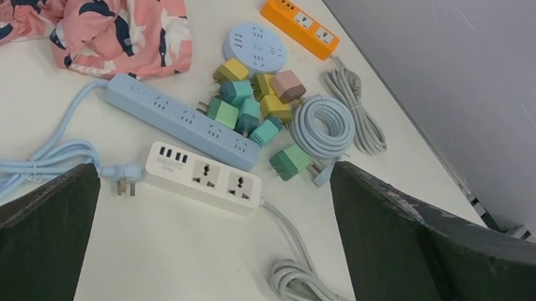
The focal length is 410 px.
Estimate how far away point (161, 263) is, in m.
0.48
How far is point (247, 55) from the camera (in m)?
0.67
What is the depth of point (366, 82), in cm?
79.4
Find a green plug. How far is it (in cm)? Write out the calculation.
Pixel: (291, 160)
Edges: (277, 170), (304, 151)
Apparent span = sqrt((304 - 277)^2 + (170 - 151)^2) = 33 px
True span ≈ 5.0 cm
Distance = focal length * true span / apparent span = 410 * 5.0 / 33 = 62.1 cm
